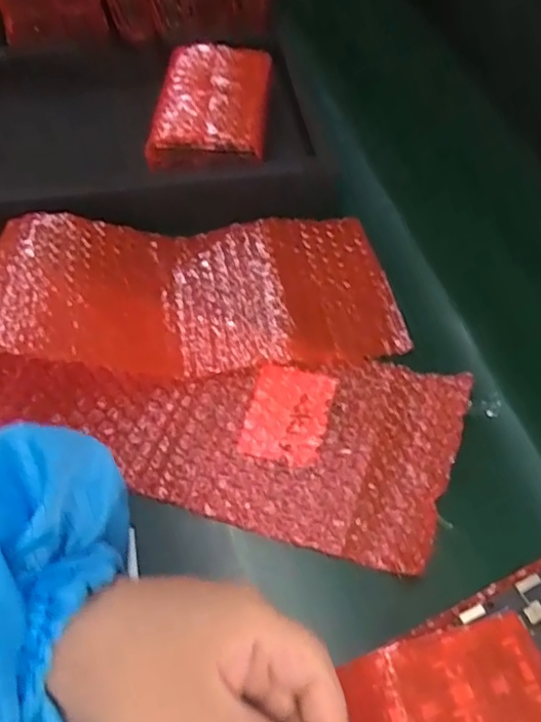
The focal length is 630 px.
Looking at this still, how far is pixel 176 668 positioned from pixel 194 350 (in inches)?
10.22

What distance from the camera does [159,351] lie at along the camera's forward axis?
41.4 cm

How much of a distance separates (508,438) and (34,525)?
0.281 metres

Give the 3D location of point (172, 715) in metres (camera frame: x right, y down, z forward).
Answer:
(-0.029, 0.107, 0.181)

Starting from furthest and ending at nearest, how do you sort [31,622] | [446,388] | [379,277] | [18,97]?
[18,97] → [379,277] → [446,388] → [31,622]

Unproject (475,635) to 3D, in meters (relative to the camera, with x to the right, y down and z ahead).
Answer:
(0.100, 0.134, 0.291)

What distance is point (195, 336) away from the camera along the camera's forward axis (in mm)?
432

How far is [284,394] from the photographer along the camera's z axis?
1.339 feet

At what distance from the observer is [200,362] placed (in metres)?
0.418

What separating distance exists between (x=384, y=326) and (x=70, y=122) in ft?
1.612

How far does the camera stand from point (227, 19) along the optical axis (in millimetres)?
660

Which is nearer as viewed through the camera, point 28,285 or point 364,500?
point 364,500

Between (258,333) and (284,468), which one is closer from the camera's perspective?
(284,468)

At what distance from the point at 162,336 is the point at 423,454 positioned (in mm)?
185

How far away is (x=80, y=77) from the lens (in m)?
0.681

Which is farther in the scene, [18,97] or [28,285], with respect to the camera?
[18,97]

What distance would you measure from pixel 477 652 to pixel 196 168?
1.300 ft

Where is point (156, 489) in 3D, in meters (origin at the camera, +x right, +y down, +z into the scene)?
(-0.066, 0.077, 0.367)

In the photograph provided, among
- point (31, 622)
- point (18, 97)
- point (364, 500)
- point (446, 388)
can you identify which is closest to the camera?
point (31, 622)

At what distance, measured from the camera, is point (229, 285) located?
1.510 feet

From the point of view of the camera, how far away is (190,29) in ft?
2.157

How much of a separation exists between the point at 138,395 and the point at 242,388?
0.067 m

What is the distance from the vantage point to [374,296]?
0.458 metres
